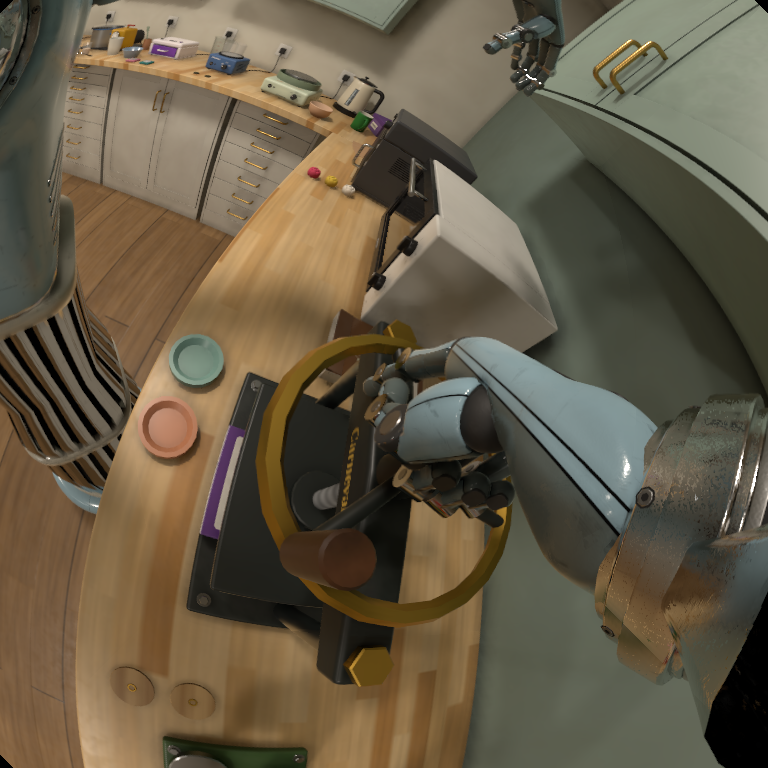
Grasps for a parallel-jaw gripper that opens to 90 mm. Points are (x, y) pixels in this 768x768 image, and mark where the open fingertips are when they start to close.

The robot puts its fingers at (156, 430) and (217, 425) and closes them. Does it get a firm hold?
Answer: No

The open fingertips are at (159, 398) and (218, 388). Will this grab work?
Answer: No

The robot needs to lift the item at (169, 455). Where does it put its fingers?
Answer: [[136, 423], [197, 415]]

